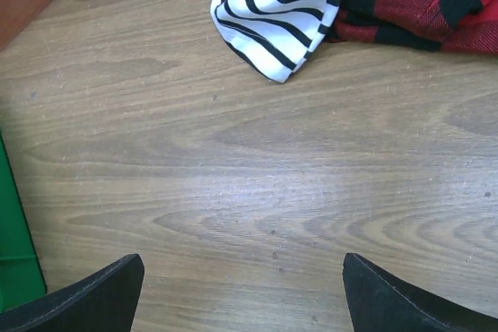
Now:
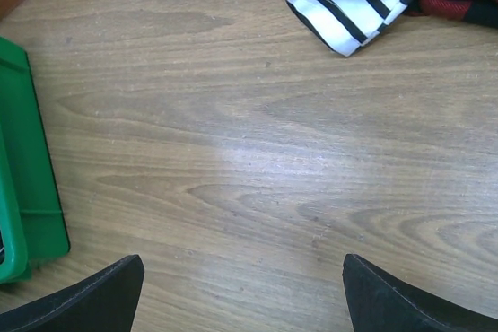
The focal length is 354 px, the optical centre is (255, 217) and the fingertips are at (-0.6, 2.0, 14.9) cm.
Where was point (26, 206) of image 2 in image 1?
out of view
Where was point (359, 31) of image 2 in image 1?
[288, 60]
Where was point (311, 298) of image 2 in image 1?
[278, 308]
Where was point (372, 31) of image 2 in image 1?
[300, 59]
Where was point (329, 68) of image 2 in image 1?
[269, 95]
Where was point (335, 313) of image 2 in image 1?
[301, 319]
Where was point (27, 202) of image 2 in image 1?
[0, 249]
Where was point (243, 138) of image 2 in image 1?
[200, 166]
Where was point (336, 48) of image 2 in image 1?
[272, 77]
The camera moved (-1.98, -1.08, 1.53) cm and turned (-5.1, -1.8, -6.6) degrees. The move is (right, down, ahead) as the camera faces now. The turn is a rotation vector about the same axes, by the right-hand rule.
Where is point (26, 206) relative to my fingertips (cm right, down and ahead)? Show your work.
Match in image 1: out of view, so can't triangulate
Estimated depth ≈ 29.3 cm
Right of the camera ≈ -19.2 cm
Down from the camera ≈ -0.9 cm
From the fingertips = (right, down, depth) - fingertips = (-19.2, -0.9, 29.3) - (-0.6, 2.0, 14.9) = (-18.6, -2.9, 14.4) cm
Between the fingers? no
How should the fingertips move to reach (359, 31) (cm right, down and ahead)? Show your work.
Match in image 1: (288, 60)
Lens distortion: small
With the camera's turn undone = (288, 60) rotated by (5.1, 1.8, 6.6) degrees = (322, 26)
Parallax in x = 322 - 359 = -37 px
Pixels from centre = 322 - 255 = 67 px
Depth = (focal length × move right - pixels from centre × move ahead) / parallax = (354 × (-1.98) - 67 × 1.53) / (-37) = (-700.92 - 102.51) / (-37) = -803.43 / (-37) = 21.7 cm
Right of the camera ≈ 6.5 cm
Down from the camera ≈ -11.5 cm
From the fingertips = (right, down, depth) - fingertips = (6.5, -11.5, 21.7) - (-0.6, 2.0, 14.9) = (7.1, -13.5, 6.8) cm
Between the fingers? no
